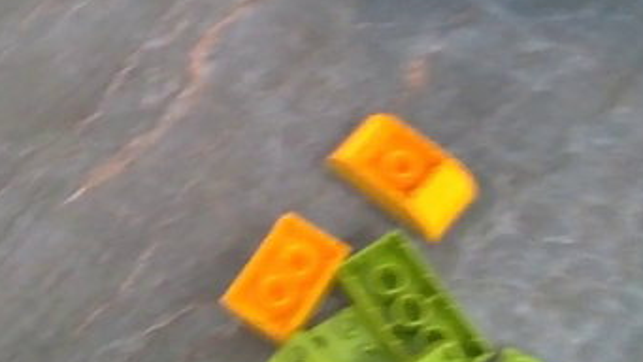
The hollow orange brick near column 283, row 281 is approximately 3.4cm in width.
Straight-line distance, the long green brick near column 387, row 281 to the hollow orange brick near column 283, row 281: 4.4cm.
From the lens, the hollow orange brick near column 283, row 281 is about 31.2cm away.
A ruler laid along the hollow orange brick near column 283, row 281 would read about 5.1cm.
